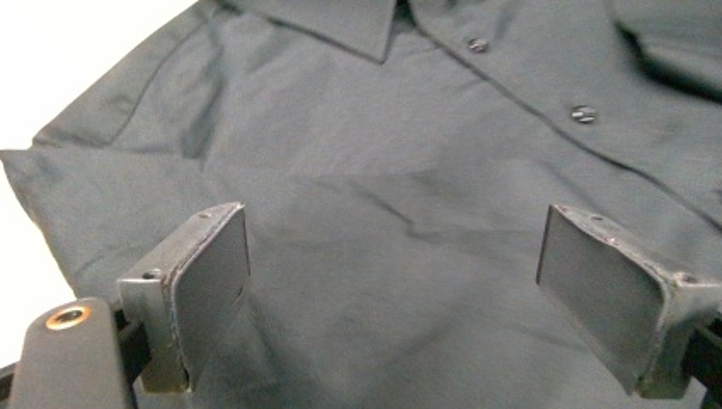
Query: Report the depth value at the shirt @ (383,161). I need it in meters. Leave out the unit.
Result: 0.171
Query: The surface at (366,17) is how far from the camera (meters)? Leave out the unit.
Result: 0.222
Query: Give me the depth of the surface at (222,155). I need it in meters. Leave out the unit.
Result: 0.178
